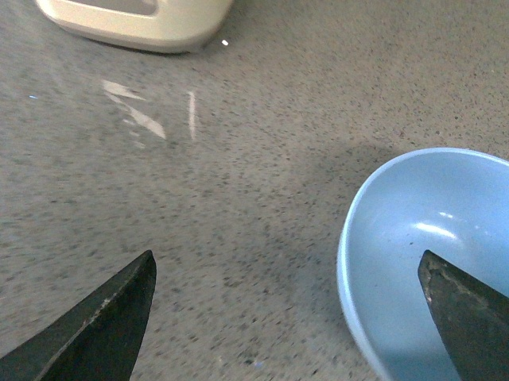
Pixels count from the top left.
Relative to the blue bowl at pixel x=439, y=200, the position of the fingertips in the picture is lower.
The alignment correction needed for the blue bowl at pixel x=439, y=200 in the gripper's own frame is 99 mm right and 25 mm down.
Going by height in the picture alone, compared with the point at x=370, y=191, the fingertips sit lower.
